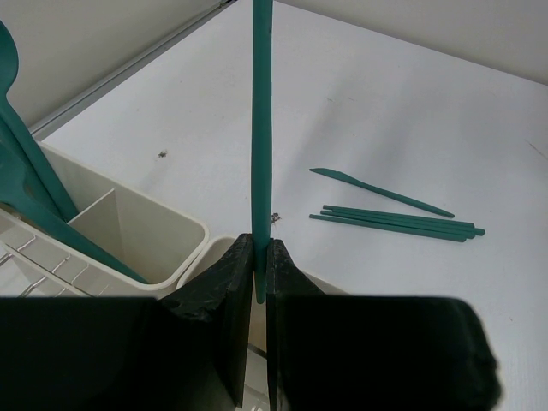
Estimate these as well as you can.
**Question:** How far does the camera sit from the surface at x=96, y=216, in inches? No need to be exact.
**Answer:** 7 in.

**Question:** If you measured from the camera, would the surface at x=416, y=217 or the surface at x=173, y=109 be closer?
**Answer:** The surface at x=416, y=217.

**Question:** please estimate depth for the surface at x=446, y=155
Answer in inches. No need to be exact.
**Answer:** 19 in.

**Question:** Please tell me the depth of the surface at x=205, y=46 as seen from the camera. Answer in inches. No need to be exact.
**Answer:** 24 in.

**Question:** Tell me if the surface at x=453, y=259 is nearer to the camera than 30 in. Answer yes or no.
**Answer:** Yes.

